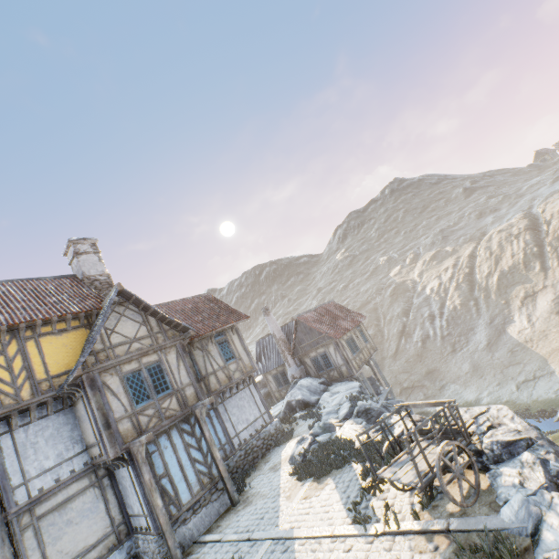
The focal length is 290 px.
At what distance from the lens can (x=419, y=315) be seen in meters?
47.9

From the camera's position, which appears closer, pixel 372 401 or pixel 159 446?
pixel 159 446

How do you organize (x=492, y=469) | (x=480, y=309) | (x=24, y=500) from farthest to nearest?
1. (x=480, y=309)
2. (x=24, y=500)
3. (x=492, y=469)

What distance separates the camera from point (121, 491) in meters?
11.5

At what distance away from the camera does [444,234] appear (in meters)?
68.8

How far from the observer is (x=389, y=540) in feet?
20.6

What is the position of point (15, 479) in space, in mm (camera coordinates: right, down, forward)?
(-8739, 6657, 9711)

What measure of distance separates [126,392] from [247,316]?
8.41 m

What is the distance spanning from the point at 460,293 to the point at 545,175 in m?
47.9

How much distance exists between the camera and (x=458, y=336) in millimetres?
39401

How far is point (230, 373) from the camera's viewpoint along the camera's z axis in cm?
1600

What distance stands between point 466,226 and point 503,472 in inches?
2894

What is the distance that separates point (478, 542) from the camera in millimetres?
5282

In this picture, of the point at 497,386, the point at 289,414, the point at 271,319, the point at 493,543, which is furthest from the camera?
the point at 497,386

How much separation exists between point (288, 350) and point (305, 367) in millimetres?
2010

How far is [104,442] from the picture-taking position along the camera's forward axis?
33.5ft

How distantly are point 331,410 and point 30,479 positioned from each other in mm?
12617

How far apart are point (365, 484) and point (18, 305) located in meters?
14.5

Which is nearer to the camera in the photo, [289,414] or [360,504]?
[360,504]

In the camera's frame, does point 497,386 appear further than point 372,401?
Yes

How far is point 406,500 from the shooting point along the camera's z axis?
7.14 m

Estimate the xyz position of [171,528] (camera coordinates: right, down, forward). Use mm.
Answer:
(-3618, 8321, 9813)

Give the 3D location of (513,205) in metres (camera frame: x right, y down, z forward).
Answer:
(48.89, -15.47, 61.08)
